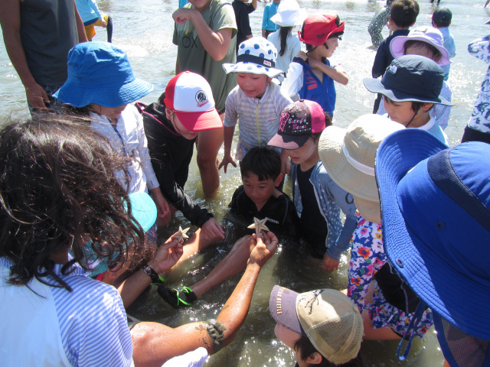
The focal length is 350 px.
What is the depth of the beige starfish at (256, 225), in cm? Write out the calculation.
Endpoints: (247, 227), (267, 227)
True size ≈ 14.9 cm
Size in the image = 267 - 247 = 20 px
Depth = focal length × true size / size in the image = 350 × 14.9 / 20 = 260.8 cm
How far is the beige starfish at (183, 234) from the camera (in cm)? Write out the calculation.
Endpoints: (180, 225), (180, 242)
True size ≈ 12.6 cm
Size in the image = 242 - 225 = 17 px
Depth = focal length × true size / size in the image = 350 × 12.6 / 17 = 259.4 cm
